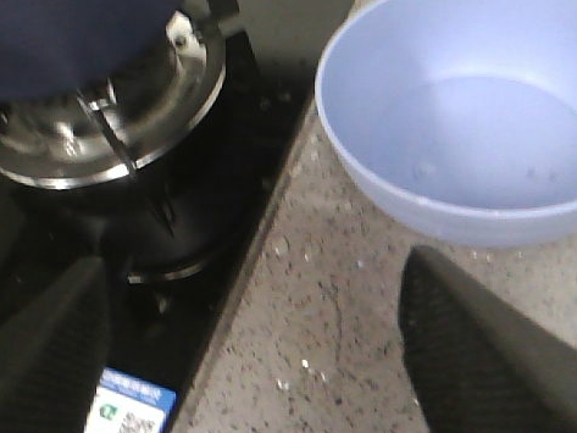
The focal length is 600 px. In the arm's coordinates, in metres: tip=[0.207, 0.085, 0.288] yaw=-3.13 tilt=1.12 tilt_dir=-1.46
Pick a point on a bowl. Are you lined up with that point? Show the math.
Bowl: at (478, 95)
Where the gripper would land if lowered vertically: below the picture
Error right in the picture: about 0.094 m
Error up in the picture: about 0.177 m
Picture right, in the arm's axes = (cos(yaw), sin(yaw)) = (cos(-3.13), sin(-3.13)) = (-1.000, -0.012)
Picture up, in the arm's axes = (-sin(yaw), cos(yaw)) = (0.012, -1.000)
Move = error right * picture right + error up * picture up = 0.094 * (-1.000, -0.012) + 0.177 * (0.012, -1.000) = (-0.092, -0.178) m
Target = tip + move = (0.207, 0.085) + (-0.092, -0.178) = (0.115, -0.093) m
Distance to move = sqrt((-0.092)^2 + (-0.178)^2) = 0.200 m
Lined up (within 0.02 m)? 0.200 >= 0.02, so no
